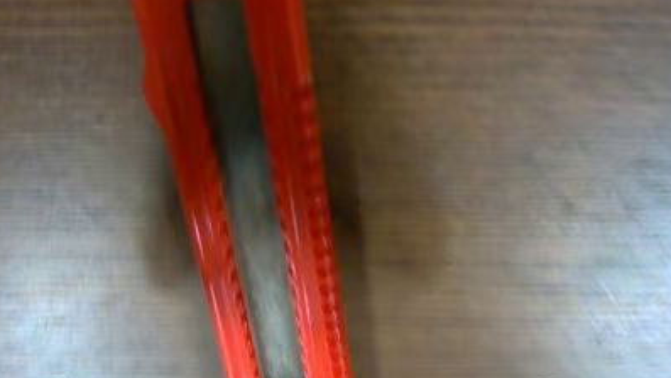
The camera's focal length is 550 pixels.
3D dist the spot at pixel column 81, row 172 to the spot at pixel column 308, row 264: 2 inches
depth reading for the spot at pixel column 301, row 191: 4 inches
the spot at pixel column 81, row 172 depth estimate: 4 inches
